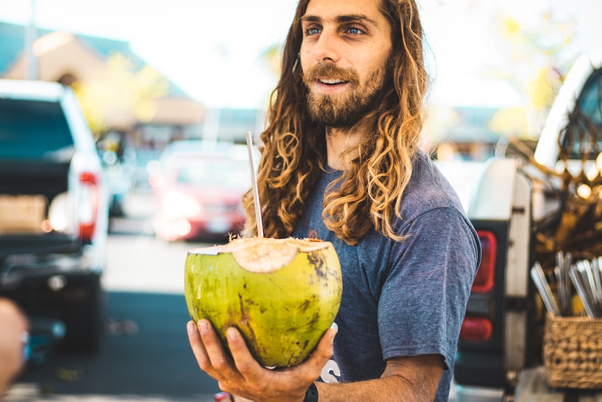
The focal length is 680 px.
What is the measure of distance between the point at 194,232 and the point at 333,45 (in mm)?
10720

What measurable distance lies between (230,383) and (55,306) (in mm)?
4600

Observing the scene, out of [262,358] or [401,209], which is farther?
[401,209]

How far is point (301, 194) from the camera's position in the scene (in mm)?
2389

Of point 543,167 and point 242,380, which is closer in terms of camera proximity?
point 242,380

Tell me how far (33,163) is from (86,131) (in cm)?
77

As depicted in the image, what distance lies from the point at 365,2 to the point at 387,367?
1169 millimetres

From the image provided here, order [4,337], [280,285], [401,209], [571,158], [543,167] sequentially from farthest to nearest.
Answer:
[571,158]
[543,167]
[401,209]
[280,285]
[4,337]

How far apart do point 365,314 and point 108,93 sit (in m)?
41.3

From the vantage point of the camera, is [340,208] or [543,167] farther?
[543,167]

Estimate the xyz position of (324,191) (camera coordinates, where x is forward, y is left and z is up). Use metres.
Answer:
(2.25, -0.08, 0.03)

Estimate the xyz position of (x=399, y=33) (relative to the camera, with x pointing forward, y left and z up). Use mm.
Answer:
(2312, -334, 569)

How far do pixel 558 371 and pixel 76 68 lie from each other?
37.0 meters

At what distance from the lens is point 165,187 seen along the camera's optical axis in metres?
12.4

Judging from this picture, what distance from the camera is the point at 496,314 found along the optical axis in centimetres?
302

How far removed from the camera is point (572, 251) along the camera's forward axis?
3232mm

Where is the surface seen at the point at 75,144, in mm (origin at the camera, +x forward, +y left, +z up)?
(5707, 1890, 475)

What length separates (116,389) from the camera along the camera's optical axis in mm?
5324

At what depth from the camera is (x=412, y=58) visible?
7.41ft

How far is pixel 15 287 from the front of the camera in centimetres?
516

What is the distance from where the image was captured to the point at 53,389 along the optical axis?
5352 mm

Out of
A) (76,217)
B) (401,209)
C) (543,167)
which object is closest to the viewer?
(401,209)

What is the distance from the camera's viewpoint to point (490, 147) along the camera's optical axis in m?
50.7
